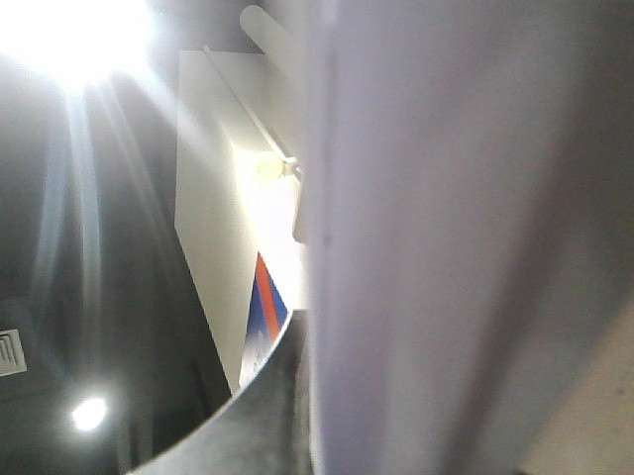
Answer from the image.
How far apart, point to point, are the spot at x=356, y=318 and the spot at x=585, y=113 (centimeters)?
4.0 cm.
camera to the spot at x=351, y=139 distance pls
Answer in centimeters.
6.3 cm.
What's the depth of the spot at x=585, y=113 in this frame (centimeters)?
6.1 cm.
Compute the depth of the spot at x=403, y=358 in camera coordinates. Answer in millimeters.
70 mm.
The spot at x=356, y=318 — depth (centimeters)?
7.1 cm.
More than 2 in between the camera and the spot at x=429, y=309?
Yep.
